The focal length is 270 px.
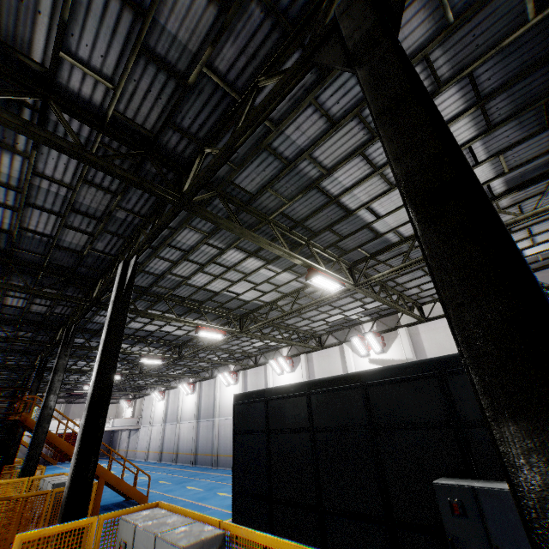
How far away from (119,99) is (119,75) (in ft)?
1.53

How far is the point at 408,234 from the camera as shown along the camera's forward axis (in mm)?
10078

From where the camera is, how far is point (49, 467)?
115 ft

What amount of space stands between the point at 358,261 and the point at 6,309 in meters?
17.3

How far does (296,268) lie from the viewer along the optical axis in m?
11.8

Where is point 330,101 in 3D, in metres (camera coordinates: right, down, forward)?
(1.17, -3.59, 5.70)

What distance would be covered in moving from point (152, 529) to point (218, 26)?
302 inches

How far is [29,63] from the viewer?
4.75 meters

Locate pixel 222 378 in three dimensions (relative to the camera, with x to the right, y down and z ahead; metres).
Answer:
(-5.17, 10.38, 27.33)

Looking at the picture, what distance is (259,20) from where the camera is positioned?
14.7 feet

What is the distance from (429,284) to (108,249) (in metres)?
14.6

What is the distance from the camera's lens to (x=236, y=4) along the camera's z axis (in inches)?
167

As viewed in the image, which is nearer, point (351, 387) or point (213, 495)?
point (351, 387)

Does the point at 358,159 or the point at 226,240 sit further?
the point at 226,240

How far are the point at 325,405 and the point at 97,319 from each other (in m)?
13.9

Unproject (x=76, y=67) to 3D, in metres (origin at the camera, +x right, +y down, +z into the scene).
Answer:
(-3.53, -3.70, 4.91)

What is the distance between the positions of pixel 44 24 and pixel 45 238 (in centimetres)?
668

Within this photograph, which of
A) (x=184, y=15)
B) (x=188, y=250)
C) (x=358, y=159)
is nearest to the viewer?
(x=184, y=15)

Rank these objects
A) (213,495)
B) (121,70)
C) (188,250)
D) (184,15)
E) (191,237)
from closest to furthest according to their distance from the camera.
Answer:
(184,15), (121,70), (191,237), (188,250), (213,495)

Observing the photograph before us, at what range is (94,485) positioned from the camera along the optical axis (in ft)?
24.5

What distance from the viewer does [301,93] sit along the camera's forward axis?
5.53 meters

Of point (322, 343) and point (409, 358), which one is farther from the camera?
point (322, 343)

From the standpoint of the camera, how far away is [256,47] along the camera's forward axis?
4.80 meters
